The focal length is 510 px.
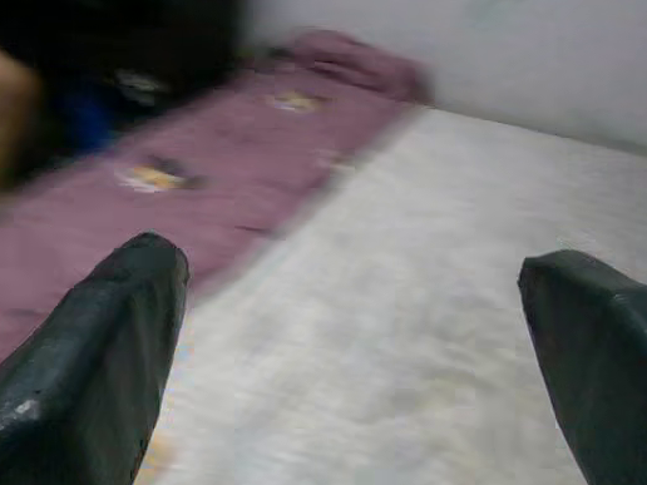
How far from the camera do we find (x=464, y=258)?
81.8 cm

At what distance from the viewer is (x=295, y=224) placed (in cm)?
86.0

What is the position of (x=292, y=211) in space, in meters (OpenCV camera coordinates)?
(-0.052, -0.054, 0.876)

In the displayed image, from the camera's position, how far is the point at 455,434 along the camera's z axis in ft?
1.797

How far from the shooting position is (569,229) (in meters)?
0.915

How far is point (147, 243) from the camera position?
8.8 cm

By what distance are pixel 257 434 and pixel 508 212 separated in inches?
25.25

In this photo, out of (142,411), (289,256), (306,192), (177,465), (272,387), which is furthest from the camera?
(306,192)

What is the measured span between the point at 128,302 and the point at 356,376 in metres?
0.556

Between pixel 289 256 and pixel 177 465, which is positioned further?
pixel 289 256

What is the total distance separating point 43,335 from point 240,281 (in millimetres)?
675

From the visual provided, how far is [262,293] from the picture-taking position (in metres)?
0.710

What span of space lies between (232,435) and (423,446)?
0.651 feet

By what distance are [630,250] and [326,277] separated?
1.760 feet

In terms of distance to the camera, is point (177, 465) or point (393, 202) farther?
point (393, 202)

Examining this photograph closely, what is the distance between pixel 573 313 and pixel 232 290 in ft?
2.141

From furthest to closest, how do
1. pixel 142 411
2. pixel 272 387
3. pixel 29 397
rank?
pixel 272 387
pixel 142 411
pixel 29 397

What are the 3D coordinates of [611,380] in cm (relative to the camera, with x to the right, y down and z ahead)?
(4.2, 2.0, 7.5)

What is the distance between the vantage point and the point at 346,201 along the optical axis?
3.078ft

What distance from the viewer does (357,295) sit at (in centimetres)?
72.5

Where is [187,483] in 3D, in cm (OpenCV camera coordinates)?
(-12.9, 22.8, 48.0)

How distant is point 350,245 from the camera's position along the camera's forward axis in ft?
2.703

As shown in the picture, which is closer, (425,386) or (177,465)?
(177,465)
